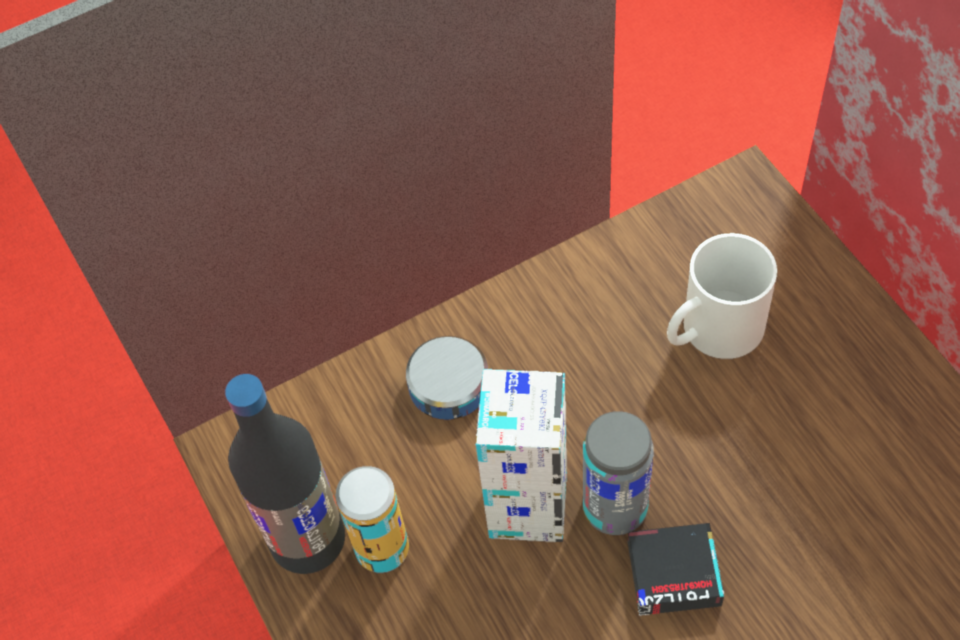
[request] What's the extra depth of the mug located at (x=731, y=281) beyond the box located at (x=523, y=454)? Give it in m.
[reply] Estimated 0.28 metres.
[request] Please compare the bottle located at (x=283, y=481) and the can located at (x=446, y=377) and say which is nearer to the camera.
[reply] The bottle is nearer.
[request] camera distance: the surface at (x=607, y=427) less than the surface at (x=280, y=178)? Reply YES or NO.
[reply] YES.
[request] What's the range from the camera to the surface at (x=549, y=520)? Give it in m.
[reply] It's roughly 1.30 metres from the lens.
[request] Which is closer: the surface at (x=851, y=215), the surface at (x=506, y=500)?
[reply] It looks like the surface at (x=506, y=500) is nearer.
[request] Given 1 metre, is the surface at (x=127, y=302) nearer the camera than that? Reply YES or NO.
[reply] NO.
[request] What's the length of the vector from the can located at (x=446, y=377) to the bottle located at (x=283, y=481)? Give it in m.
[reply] It's about 0.28 metres.
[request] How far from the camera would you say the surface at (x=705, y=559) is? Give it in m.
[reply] The surface at (x=705, y=559) sits about 1.29 metres away.
